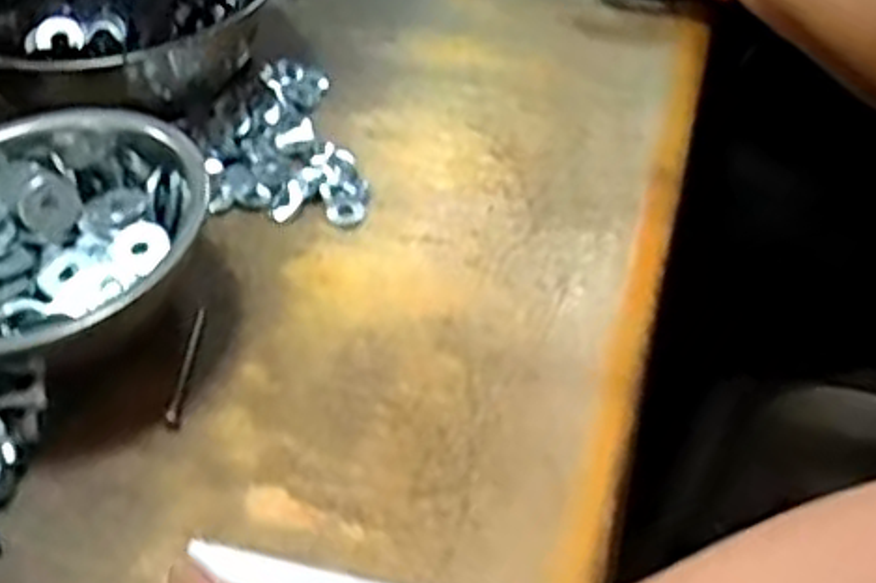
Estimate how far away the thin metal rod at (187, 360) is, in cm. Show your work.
Endpoints: (201, 306), (170, 430)
True size ~ 6.4 cm
Size in the image = sqrt((201 - 170)**2 + (430 - 306)**2) = 128 px
Focal length ~ 1060 px
Depth = focal length * true size / size in the image = 1060 * 6.4 / 128 = 53.0 cm
